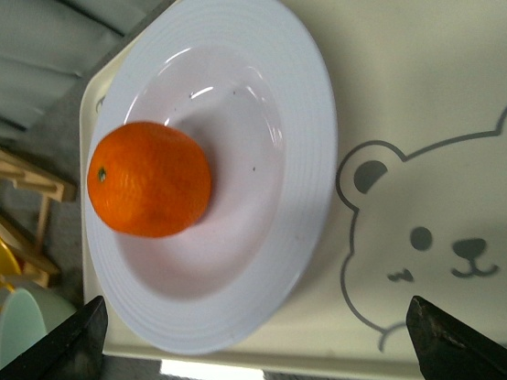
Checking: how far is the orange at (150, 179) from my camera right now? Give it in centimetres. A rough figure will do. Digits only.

19

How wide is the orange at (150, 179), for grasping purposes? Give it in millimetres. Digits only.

72

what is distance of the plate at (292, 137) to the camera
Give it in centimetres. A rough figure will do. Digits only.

18

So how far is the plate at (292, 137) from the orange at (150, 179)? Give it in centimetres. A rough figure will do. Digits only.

8

